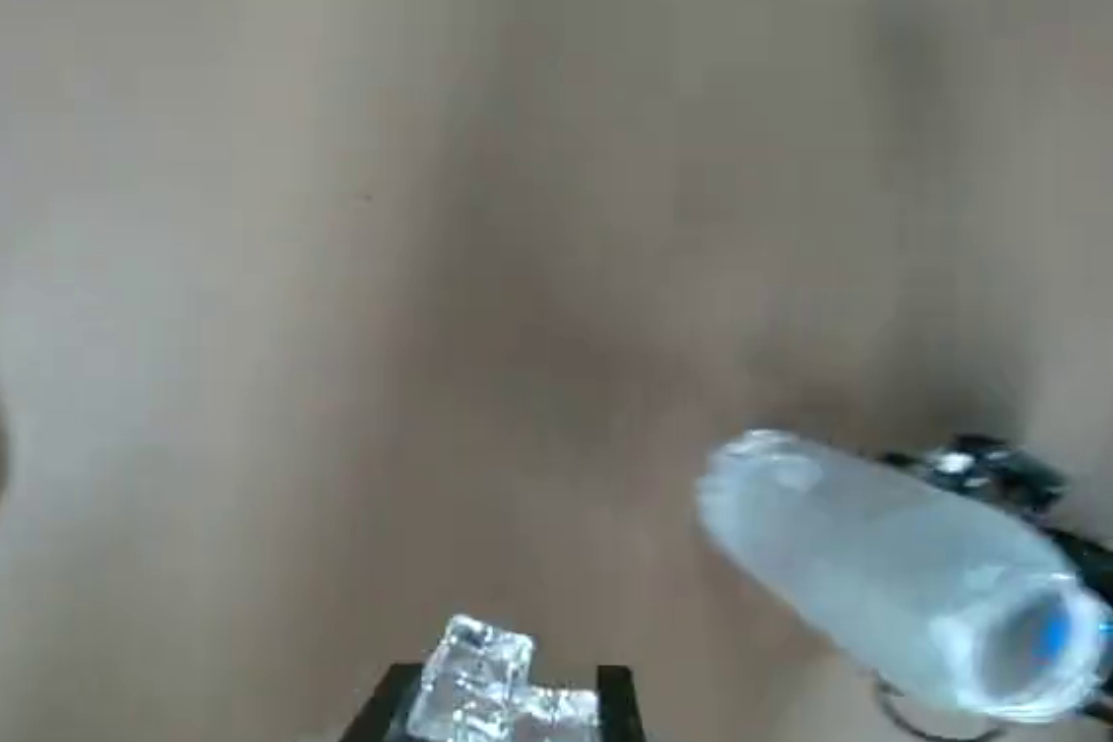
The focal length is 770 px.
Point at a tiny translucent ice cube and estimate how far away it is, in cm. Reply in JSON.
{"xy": [479, 662], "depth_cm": 14.9}
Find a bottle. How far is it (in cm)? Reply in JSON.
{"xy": [938, 591], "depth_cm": 29.2}
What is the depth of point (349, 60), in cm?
40.8
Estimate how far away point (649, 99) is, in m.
0.443
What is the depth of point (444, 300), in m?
0.443
